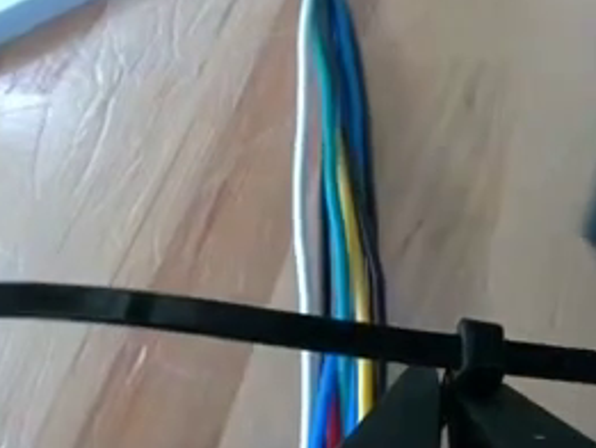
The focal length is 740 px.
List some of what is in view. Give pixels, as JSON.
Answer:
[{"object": "cables", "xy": [336, 197]}, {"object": "ziptie", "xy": [92, 318]}]

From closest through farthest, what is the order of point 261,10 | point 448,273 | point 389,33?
point 448,273
point 389,33
point 261,10

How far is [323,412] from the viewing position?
13.1cm

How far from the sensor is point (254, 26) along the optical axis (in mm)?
215

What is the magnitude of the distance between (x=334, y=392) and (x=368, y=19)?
0.368ft

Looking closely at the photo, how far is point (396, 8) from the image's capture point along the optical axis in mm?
205

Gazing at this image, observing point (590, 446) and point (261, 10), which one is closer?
point (590, 446)

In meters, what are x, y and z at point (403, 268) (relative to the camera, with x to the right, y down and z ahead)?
(0.022, 0.009, 0.151)

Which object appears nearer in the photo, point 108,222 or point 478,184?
point 478,184

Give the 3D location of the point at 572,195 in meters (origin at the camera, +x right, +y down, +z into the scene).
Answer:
(0.058, -0.006, 0.151)

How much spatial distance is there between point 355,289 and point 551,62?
0.079 m

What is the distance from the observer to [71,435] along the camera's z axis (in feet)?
0.484

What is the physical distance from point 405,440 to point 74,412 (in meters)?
0.094

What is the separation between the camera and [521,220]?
151mm

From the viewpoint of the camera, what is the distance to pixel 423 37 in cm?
19.4

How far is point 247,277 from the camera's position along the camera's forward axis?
0.160 meters

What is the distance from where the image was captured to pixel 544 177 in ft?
0.513

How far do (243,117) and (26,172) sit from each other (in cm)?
5.9
